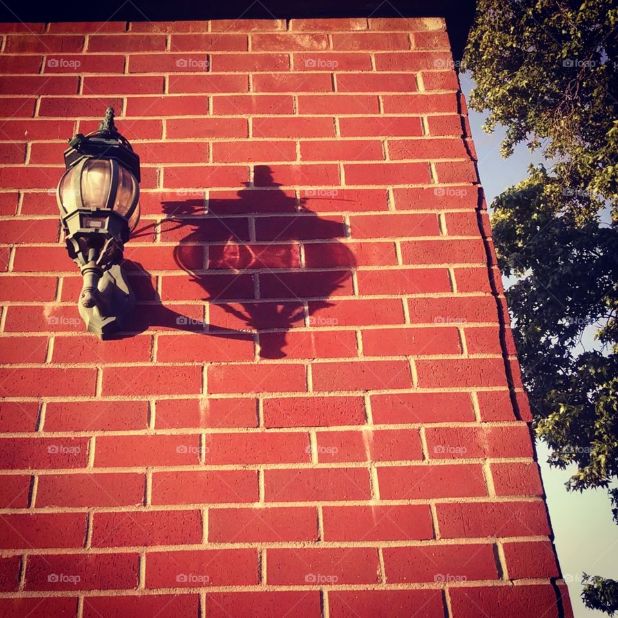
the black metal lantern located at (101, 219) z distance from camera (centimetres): 119.4
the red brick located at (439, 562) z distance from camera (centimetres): 115.9
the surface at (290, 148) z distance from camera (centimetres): 150.0
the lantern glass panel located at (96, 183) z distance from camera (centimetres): 121.5
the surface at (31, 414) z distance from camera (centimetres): 124.2
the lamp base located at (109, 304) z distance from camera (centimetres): 126.8
